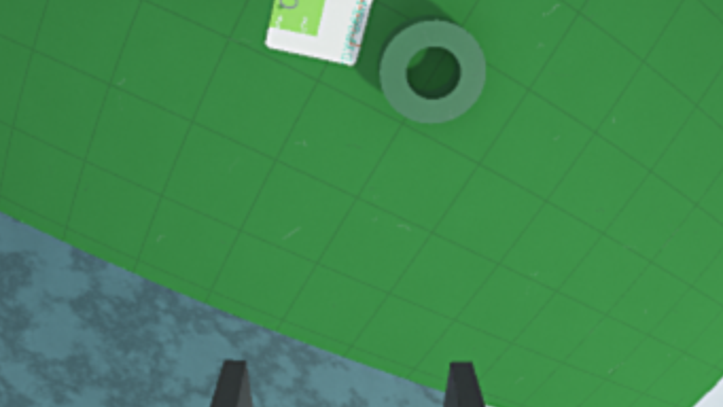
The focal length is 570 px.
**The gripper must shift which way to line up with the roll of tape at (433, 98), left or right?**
Pretty sure it's right.

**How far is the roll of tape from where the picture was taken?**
Somewhere near 32.4 centimeters.

